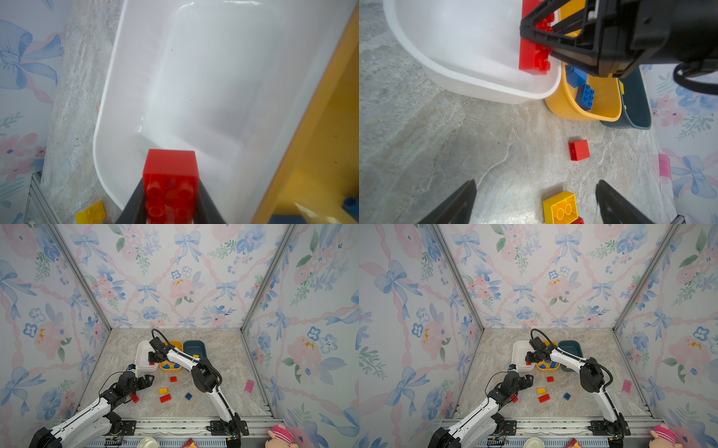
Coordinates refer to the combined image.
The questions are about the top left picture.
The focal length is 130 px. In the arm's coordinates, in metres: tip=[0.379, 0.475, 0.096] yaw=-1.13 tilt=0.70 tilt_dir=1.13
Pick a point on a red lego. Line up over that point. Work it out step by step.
Red lego: pixel (170, 175)
Spot straight below the gripper: (168, 183)
Offset right in the picture ≈ 0.015 m
Offset up in the picture ≈ 0.017 m
Picture right, in the arm's axes = (cos(yaw), sin(yaw)) = (cos(-1.13), sin(-1.13)) = (0.427, -0.904)
Picture up, in the arm's axes = (-sin(yaw), cos(yaw)) = (0.904, 0.427)
Move = offset right × picture right + offset up × picture up = 0.015 × (0.427, -0.904) + 0.017 × (0.904, 0.427) = (0.022, -0.006) m
Target = tip + move = (0.379, 0.475) + (0.022, -0.006) = (0.401, 0.469) m
Length of the move = √(0.022² + (-0.006)²) = 0.023 m
Already lined up (within 0.02 m)? 0.023 ≥ 0.02, so no
